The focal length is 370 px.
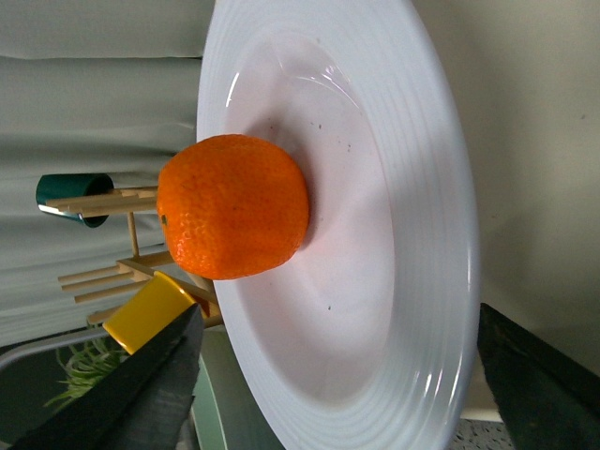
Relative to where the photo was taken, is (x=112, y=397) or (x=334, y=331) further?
(x=334, y=331)

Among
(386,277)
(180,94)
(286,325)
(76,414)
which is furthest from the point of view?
(180,94)

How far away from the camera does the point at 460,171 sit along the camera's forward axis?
7.8 cm

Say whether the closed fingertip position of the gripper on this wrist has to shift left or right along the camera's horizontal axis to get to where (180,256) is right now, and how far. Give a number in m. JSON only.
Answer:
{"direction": "left", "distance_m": 0.063}

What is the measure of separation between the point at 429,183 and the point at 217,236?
10.3 cm

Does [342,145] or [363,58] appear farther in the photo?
[342,145]

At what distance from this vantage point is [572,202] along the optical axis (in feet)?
0.262

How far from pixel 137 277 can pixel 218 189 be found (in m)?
0.337

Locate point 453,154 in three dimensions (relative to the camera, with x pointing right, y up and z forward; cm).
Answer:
(3.2, 1.6, 7.9)

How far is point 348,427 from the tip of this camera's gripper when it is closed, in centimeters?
6.1

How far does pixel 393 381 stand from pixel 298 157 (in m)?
0.119

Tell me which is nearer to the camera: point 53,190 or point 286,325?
point 286,325

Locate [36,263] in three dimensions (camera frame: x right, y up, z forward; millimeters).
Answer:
(-459, -60, 641)

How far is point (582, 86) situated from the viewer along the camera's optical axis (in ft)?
0.244

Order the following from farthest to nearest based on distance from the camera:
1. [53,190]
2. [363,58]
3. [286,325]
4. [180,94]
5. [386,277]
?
[53,190]
[180,94]
[286,325]
[386,277]
[363,58]

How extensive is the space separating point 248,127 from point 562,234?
174 millimetres

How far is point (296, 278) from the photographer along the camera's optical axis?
213 millimetres

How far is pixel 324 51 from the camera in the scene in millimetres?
121

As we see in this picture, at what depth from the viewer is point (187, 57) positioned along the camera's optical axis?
31.3 centimetres

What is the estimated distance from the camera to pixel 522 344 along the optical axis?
85 millimetres

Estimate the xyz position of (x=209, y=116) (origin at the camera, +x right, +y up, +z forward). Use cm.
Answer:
(-5.9, 7.3, 24.1)

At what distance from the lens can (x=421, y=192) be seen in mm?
89

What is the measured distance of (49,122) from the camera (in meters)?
0.345

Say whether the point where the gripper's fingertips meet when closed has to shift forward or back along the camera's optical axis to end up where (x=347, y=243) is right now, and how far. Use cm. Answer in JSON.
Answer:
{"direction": "forward", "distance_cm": 6.6}

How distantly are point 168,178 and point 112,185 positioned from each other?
400mm

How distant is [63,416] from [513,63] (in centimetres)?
11.6

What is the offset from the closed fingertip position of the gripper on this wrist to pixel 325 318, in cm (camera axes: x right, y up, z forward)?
(0.5, -2.3, 8.9)
